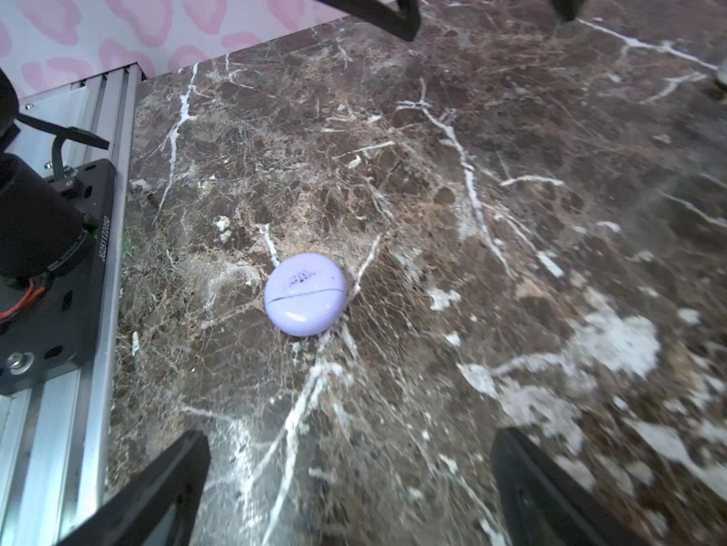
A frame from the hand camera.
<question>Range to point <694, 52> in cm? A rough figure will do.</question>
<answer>30cm</answer>
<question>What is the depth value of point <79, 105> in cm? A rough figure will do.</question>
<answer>35cm</answer>
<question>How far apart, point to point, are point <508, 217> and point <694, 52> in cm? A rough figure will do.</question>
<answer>27cm</answer>
